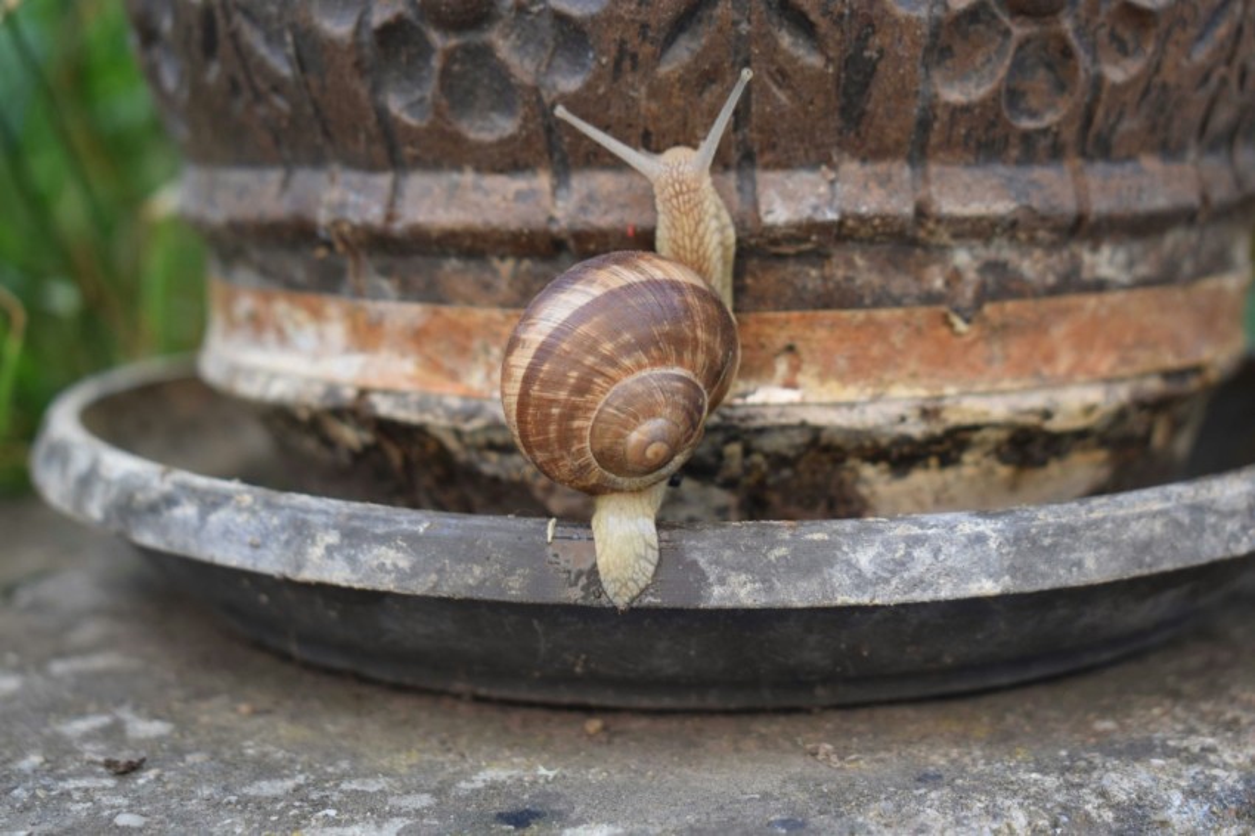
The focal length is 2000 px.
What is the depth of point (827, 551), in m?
0.31
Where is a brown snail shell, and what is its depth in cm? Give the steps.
Position in the image: (619, 372)
Edges: (542, 470), (693, 272)
Apparent size = √((693 − 542)² + (470 − 272)²) = 249 px
Physical size ≈ 3.8 cm
Depth = focal length × physical size ÷ apparent size = 2000 × 3.8 ÷ 249 = 30.5 cm
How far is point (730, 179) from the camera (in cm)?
32.5
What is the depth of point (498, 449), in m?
0.35
